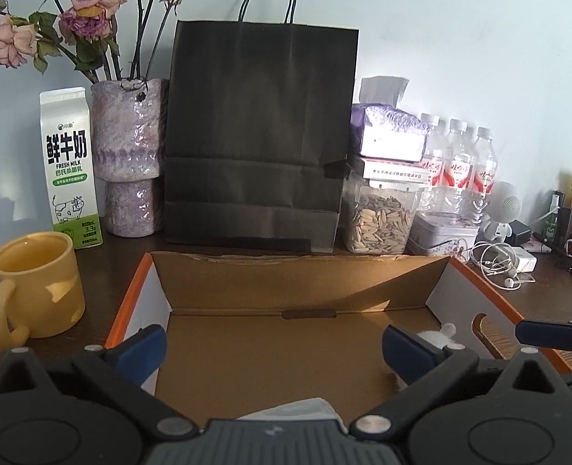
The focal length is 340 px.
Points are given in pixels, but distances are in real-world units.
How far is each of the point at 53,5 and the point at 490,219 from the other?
3.082ft

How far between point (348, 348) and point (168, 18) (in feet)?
1.783

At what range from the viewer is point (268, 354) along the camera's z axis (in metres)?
0.293

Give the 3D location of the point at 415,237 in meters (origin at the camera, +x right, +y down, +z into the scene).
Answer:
(0.209, 0.006, 0.522)

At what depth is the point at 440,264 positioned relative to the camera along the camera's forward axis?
1.175 feet

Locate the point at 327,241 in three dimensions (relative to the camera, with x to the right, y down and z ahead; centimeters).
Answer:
(6.1, 1.3, 50.0)

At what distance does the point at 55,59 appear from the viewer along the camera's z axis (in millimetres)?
461

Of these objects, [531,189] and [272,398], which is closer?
[272,398]

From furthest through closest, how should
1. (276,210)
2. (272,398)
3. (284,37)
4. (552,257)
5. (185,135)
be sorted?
(552,257)
(276,210)
(185,135)
(284,37)
(272,398)

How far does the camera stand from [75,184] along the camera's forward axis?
15.81 inches

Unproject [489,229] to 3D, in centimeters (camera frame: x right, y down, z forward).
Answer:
(41.0, -0.9, 59.7)

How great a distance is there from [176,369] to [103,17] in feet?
1.297

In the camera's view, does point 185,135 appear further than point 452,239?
No

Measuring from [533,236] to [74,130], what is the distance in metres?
0.900

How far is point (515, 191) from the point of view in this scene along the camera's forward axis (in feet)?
1.828

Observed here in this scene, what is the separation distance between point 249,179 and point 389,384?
0.324 meters

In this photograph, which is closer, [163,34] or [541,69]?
[163,34]

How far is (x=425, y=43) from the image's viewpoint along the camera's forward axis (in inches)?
19.59

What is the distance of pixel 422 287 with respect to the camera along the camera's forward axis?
14.48 inches

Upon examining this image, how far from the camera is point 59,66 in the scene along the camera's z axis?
46.8 cm

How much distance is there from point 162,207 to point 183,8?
33.5cm

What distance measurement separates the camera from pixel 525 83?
1.720 ft

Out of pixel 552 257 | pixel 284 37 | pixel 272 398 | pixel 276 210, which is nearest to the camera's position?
pixel 272 398
